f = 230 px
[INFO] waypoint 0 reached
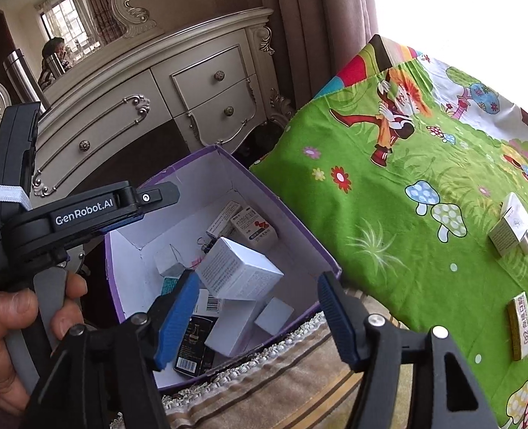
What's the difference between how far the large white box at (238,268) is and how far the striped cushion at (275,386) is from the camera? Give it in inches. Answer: roughly 2.9 inches
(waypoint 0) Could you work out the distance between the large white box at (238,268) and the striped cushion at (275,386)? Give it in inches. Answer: roughly 4.0 inches
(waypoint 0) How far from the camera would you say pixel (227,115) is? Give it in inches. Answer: roughly 22.7 inches
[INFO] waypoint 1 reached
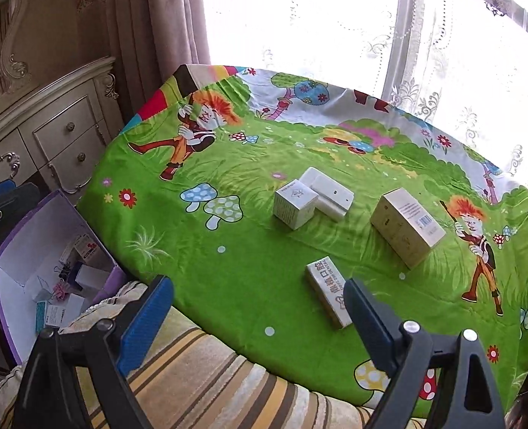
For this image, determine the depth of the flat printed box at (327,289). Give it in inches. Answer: roughly 8.9 inches
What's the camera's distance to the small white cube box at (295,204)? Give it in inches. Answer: roughly 10.7 inches
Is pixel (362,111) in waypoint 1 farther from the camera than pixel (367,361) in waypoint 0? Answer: yes
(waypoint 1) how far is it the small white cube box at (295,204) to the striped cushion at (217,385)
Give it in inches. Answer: roughly 8.1 inches
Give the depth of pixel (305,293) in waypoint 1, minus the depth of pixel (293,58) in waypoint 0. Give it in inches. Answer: -12.3 inches
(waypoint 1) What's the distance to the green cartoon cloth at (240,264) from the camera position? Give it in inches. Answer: roughly 10.3 inches
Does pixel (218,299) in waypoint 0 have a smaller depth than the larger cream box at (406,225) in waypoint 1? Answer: no
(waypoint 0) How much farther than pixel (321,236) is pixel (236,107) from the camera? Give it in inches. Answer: roughly 14.1 inches
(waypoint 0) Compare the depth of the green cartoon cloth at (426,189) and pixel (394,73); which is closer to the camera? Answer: the green cartoon cloth at (426,189)
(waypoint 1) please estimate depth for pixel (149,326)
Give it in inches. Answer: roughly 3.2 inches
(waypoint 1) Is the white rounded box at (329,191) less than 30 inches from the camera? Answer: yes
